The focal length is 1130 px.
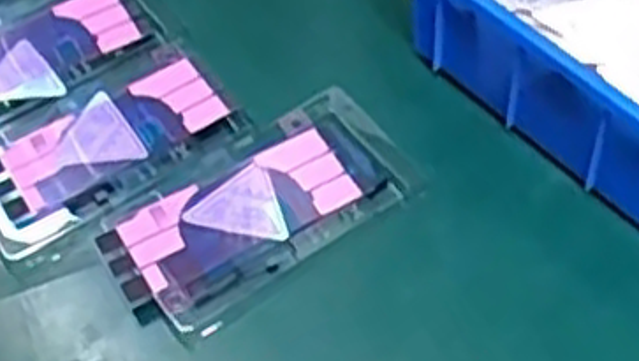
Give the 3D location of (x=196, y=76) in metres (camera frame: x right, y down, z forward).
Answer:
(-0.058, -0.049, 0.534)

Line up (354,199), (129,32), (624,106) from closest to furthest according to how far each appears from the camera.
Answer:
(624,106)
(354,199)
(129,32)

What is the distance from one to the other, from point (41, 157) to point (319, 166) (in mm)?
127

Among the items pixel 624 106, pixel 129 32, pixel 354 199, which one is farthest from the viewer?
pixel 129 32

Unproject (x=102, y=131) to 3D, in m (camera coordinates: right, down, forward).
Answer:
(-0.099, -0.022, 0.516)

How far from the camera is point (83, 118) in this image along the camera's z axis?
0.52 m

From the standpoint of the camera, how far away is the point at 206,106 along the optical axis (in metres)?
0.52

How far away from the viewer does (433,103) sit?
1.738 ft

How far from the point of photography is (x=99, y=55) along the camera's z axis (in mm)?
550

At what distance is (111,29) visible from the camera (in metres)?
0.56

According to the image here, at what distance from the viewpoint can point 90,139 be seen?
0.51 m

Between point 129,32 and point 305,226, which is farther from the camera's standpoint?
point 129,32

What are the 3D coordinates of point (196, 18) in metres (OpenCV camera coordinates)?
(-0.068, -0.089, 0.627)

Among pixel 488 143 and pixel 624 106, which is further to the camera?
pixel 488 143

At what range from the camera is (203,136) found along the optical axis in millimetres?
518

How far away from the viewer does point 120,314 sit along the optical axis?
0.47 m

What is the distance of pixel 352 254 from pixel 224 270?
0.05 metres

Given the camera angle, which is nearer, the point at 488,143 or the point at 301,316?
the point at 301,316

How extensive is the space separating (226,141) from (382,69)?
0.366ft

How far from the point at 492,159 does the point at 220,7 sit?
0.21 m

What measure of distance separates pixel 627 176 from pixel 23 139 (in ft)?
0.88

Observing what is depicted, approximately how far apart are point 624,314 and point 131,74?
25.5cm

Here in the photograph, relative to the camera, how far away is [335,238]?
47.8cm
